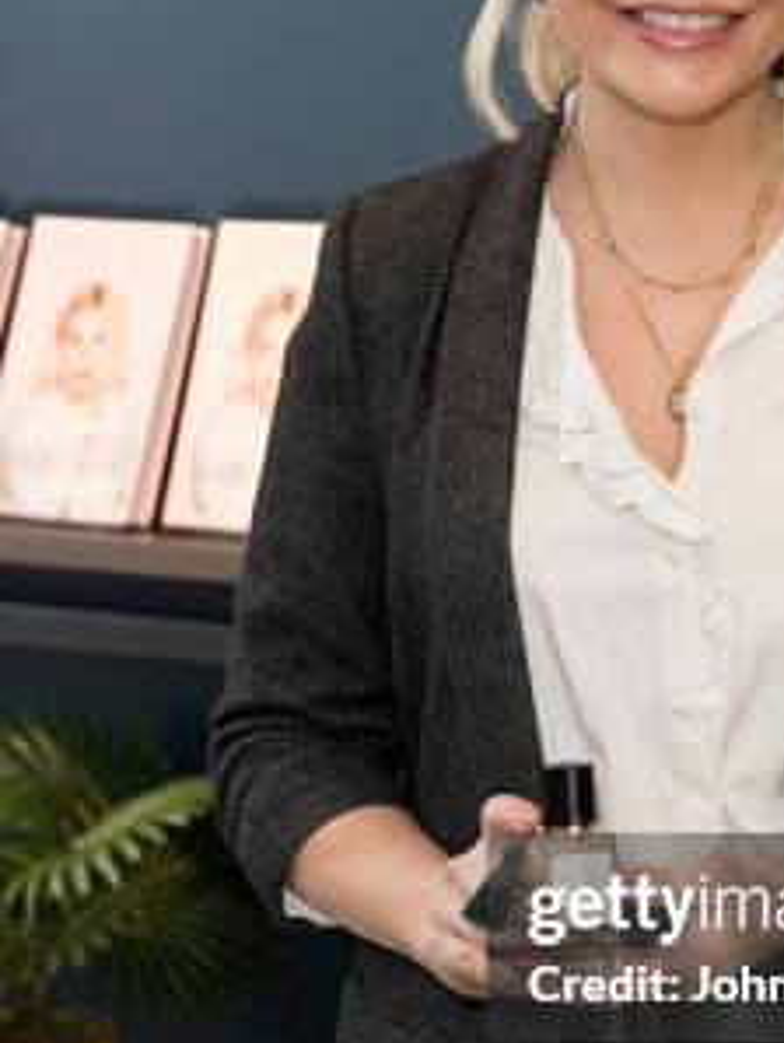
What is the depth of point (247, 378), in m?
3.307
